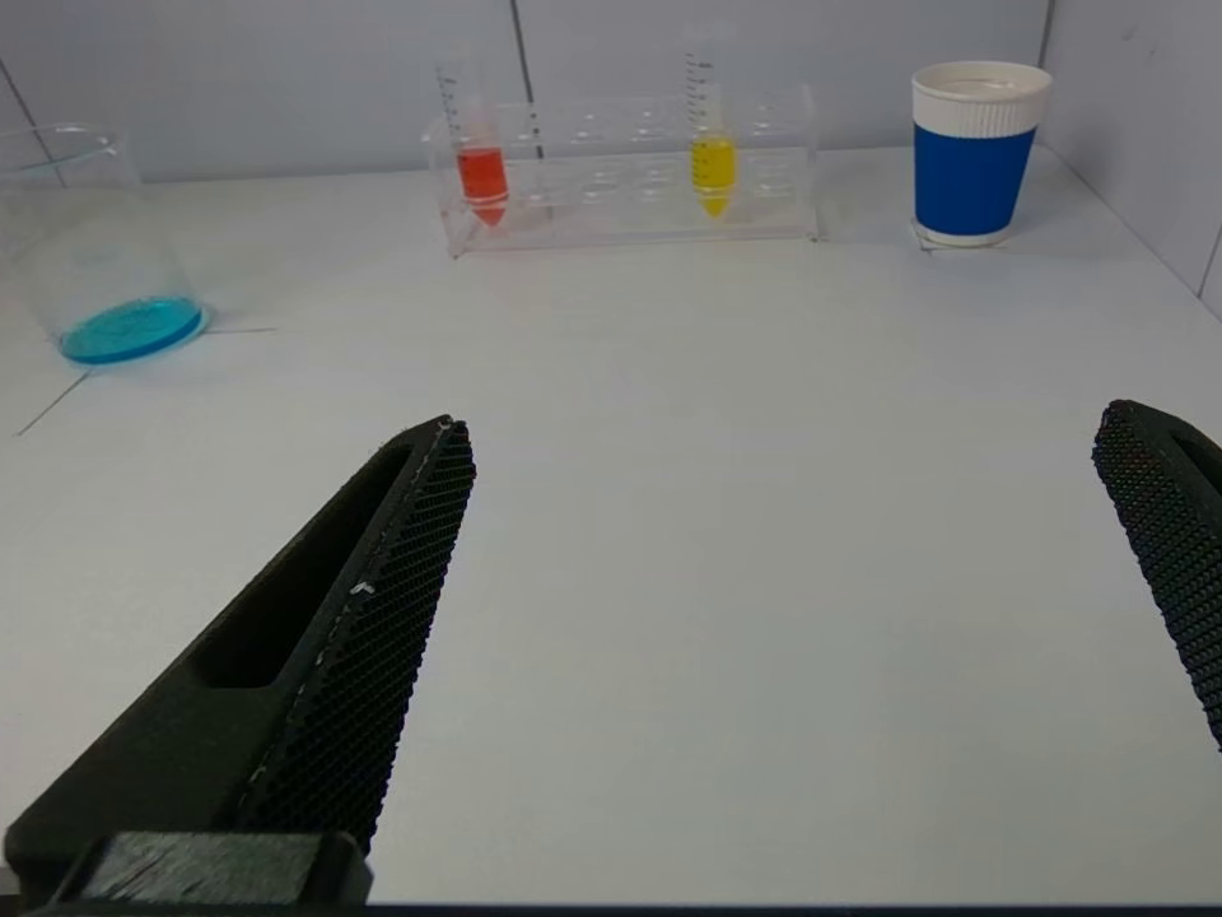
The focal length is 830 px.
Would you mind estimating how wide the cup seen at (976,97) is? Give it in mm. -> Around 63 mm, I'd say.
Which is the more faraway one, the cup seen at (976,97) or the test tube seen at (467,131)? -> Probably the test tube.
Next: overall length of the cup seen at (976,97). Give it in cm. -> Approximately 10.8 cm.
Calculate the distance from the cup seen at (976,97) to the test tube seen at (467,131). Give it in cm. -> About 30.1 cm.
